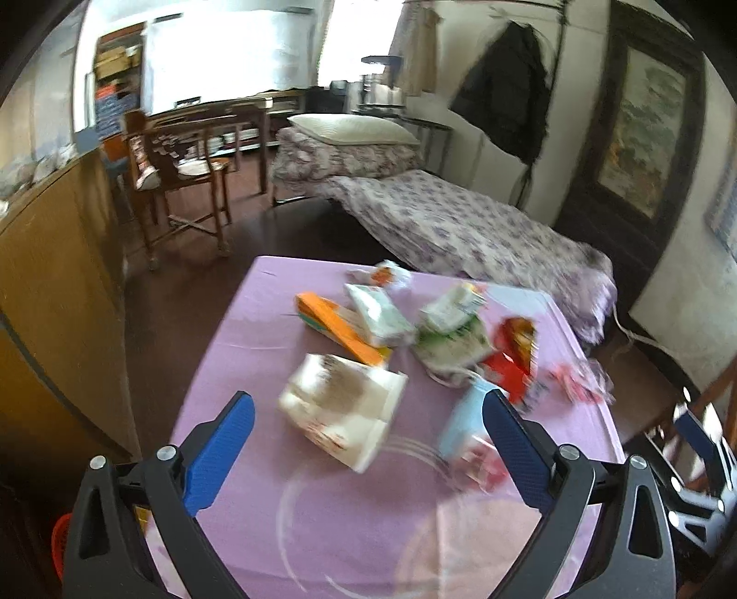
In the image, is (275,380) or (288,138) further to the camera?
(288,138)

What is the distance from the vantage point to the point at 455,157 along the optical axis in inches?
64.53

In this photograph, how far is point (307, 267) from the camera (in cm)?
39.7

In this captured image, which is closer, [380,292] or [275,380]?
[275,380]

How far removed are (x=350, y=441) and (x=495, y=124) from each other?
4.077 ft

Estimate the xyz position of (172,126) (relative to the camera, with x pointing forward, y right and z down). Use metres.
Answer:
(1.111, -1.197, -1.131)

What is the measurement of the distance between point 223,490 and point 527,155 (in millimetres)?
1620

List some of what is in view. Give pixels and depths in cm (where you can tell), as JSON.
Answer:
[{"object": "wooden cabinet", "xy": [50, 286]}, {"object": "orange box", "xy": [333, 325], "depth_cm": 26.6}, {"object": "red basket", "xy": [60, 543]}, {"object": "crushed white paper cup", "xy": [343, 412], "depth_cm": 20.2}, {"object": "white-green carton", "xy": [449, 330], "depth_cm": 27.4}]

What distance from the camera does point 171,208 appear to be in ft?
6.192

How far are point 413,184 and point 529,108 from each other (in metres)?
0.787

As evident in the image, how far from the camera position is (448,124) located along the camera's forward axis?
1.569 m

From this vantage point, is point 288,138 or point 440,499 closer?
point 440,499

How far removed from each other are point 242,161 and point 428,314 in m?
3.599

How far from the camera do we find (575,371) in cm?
28.3

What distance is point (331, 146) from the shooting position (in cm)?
122.3

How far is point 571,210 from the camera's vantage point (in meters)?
1.054

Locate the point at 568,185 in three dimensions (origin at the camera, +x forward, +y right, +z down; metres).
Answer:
(1.093, 1.038, -0.662)

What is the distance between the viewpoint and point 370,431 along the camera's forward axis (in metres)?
0.187
